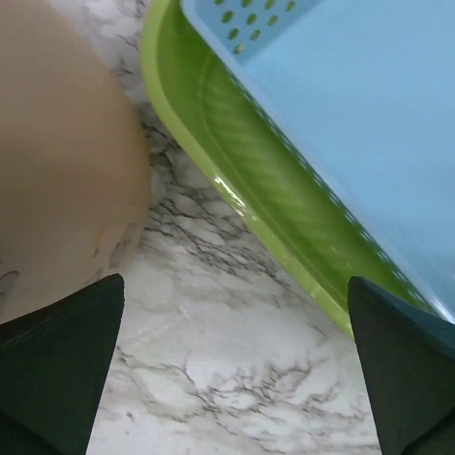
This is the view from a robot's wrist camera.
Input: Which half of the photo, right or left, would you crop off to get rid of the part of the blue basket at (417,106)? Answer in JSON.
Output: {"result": "right"}
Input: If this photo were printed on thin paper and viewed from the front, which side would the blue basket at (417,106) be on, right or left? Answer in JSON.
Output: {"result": "right"}
